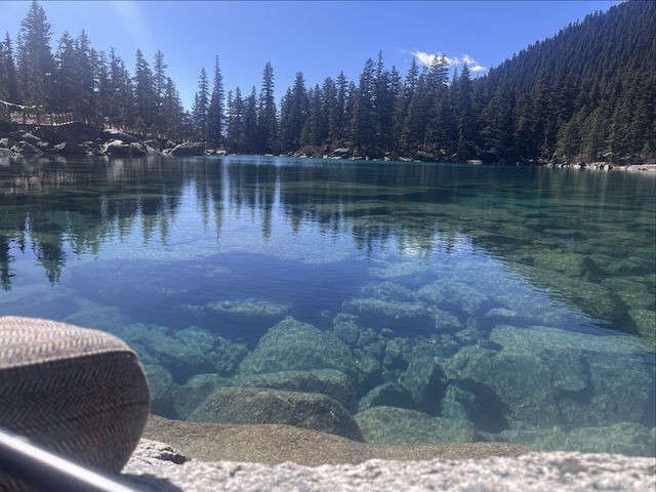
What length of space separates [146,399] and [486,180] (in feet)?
141

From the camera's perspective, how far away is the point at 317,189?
28.3m

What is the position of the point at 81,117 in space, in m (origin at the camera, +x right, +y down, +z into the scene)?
(-36.30, -18.94, 61.62)

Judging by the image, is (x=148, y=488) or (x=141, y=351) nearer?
(x=148, y=488)

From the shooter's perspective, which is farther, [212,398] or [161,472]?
[212,398]

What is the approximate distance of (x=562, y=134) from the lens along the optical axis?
255 feet

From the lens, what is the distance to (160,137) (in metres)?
75.2

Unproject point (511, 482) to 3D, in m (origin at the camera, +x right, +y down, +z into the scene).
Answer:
(1.11, 1.43, 2.53)

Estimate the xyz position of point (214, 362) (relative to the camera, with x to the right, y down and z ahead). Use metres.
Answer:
(-1.76, 1.81, 6.50)

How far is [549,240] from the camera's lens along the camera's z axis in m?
13.9

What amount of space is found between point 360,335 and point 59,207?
14.8 m

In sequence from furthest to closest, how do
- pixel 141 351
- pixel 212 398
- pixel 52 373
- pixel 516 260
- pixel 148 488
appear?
pixel 516 260
pixel 141 351
pixel 212 398
pixel 148 488
pixel 52 373

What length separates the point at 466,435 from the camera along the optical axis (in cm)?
490

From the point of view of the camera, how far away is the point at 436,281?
978cm

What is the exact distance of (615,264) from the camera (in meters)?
11.2

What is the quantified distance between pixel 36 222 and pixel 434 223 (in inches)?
557

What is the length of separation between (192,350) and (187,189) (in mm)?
20443

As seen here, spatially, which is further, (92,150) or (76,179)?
(92,150)

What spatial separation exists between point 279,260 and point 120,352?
887 cm

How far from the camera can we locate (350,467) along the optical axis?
3.04 meters

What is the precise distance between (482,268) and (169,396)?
808 cm

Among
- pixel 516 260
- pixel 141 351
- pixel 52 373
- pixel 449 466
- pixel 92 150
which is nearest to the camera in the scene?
pixel 52 373

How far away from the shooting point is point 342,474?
2.88m
